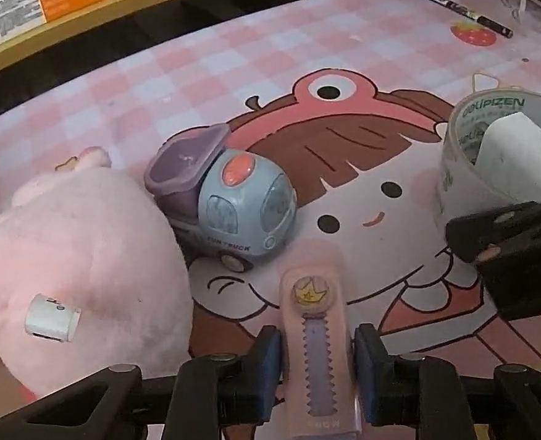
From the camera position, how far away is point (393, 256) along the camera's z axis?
194mm

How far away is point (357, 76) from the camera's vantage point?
28.7 centimetres

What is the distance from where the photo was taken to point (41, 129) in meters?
0.285

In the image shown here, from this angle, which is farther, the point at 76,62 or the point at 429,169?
the point at 76,62

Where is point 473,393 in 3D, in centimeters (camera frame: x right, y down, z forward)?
(4.2, 3.6, 8.5)

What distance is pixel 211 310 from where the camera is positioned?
186mm

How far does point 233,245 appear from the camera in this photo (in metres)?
0.183

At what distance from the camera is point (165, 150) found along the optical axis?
19.5 centimetres

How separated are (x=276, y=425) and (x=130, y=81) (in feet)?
0.834

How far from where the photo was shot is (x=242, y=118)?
0.267m

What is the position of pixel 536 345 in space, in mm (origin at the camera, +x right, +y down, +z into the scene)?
(106, 51, 158)

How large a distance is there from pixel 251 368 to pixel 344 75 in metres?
0.227

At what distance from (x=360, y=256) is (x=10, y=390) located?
16.6 cm

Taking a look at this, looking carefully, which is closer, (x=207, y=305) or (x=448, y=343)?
(x=448, y=343)

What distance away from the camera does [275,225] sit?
18.4cm

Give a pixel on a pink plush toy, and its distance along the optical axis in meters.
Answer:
[74,270], 0.114 meters

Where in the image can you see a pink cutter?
[318, 338]

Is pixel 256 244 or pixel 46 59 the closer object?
pixel 256 244

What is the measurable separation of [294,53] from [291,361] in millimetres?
234

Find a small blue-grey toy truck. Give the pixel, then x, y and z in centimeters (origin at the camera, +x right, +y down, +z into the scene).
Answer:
[228, 202], at (-1.6, -0.7, 17.4)
